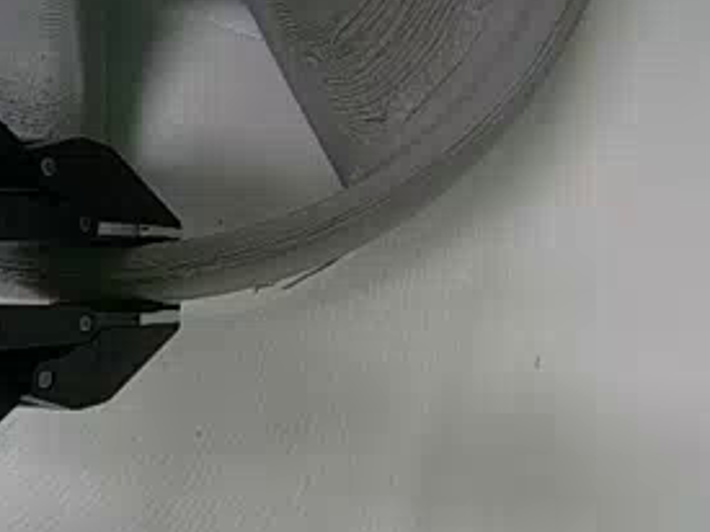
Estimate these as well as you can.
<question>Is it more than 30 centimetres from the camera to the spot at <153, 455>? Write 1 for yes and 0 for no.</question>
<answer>0</answer>
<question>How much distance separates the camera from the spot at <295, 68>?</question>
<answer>17.8 centimetres</answer>
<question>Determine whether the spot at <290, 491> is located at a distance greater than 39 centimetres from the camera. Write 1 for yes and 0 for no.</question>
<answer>0</answer>
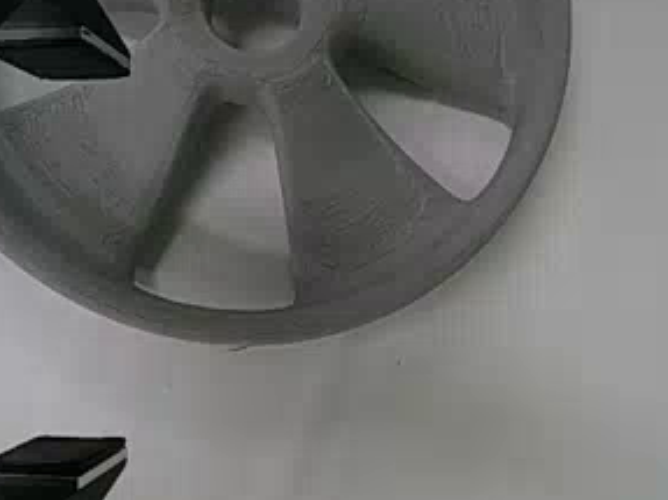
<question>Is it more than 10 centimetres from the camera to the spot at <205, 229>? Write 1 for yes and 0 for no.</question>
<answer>1</answer>
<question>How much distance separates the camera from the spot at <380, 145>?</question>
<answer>23.8 centimetres</answer>
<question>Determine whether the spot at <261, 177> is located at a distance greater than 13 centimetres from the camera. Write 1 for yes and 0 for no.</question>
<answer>1</answer>
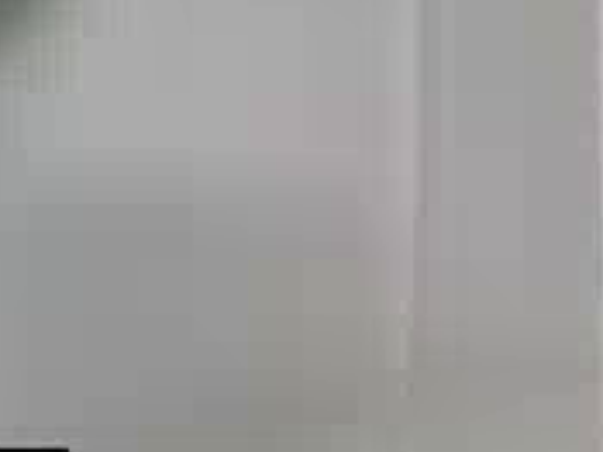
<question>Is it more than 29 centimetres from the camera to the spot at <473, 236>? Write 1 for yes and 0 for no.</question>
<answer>1</answer>
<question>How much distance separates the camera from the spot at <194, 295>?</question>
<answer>41.7 centimetres</answer>
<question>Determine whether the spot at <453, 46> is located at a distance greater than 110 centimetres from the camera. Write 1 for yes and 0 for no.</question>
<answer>0</answer>
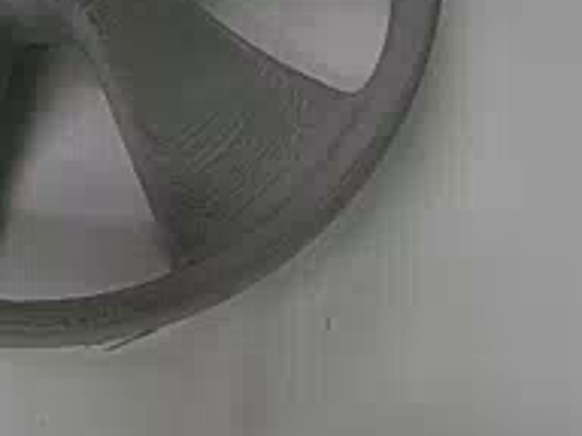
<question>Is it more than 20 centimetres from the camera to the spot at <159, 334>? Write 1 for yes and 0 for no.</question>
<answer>1</answer>
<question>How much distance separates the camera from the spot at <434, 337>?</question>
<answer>27.3 centimetres</answer>
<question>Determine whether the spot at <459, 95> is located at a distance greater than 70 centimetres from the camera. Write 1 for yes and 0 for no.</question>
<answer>0</answer>
